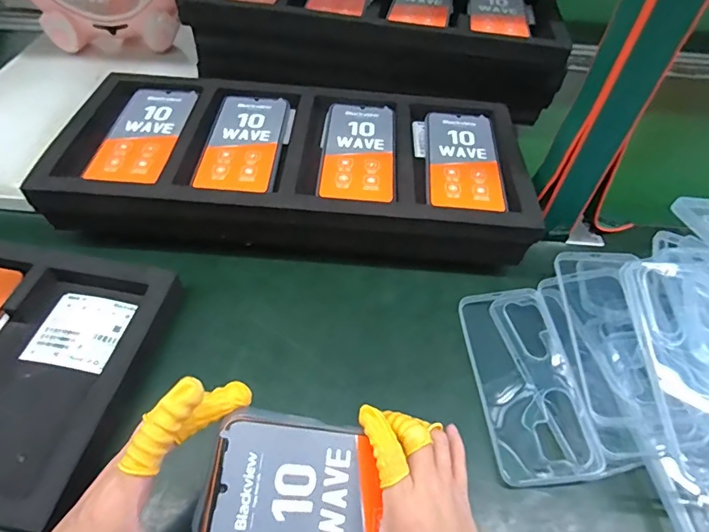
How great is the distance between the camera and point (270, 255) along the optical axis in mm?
491

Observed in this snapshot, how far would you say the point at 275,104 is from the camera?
0.549m

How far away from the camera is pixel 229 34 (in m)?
0.599

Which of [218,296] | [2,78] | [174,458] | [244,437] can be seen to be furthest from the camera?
[2,78]

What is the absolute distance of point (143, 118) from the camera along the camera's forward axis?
0.519 m

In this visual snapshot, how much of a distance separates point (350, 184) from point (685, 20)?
297mm

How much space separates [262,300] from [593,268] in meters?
0.336

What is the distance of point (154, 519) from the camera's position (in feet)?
1.098

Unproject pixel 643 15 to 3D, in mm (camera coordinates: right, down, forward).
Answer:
(217, -189, 345)

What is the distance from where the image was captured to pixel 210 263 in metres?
0.482

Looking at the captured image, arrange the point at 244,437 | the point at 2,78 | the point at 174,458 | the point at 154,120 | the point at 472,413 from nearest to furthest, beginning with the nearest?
the point at 244,437, the point at 174,458, the point at 472,413, the point at 154,120, the point at 2,78

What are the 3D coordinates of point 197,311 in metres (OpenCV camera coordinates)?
(-0.153, 0.044, 0.446)

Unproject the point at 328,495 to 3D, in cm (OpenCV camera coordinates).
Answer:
(-1.6, 14.2, 28.5)

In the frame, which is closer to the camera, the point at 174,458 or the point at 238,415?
the point at 238,415

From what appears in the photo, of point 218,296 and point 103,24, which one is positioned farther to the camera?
point 103,24

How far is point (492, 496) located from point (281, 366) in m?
0.204

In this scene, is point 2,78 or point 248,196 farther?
point 2,78

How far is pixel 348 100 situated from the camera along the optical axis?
0.562 meters

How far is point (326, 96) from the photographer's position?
22.06 inches

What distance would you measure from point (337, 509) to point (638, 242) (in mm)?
462

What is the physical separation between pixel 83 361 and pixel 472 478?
1.126ft

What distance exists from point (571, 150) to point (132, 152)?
44.1 centimetres

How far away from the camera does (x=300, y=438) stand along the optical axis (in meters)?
0.287
